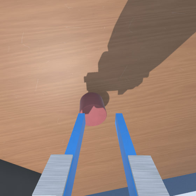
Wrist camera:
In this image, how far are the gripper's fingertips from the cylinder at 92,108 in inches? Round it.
1 inch
